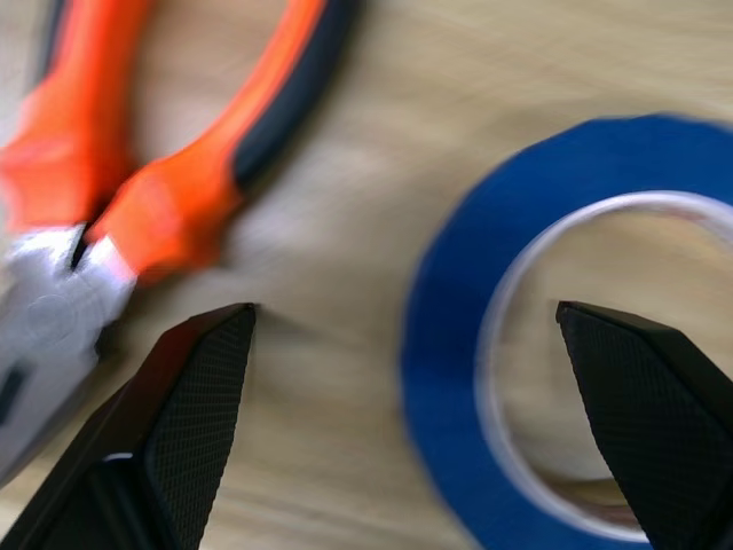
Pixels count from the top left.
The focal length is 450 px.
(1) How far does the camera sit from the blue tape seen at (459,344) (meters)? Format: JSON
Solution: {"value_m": 0.102}
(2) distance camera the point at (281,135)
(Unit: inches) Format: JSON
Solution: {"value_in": 3.6}
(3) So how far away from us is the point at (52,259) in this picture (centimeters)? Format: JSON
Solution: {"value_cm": 8.4}
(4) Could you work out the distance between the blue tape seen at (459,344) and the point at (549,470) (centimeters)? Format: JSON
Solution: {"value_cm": 3.6}
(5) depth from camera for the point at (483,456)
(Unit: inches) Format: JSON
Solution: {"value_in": 4.0}
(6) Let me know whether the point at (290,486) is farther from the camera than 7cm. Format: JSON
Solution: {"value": true}
